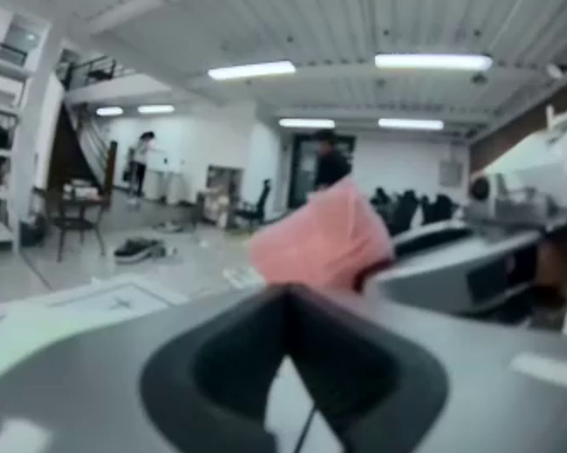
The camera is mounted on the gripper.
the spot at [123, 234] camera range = 3.4 metres
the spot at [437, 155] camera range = 4.7 metres
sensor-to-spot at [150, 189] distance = 4.8 metres
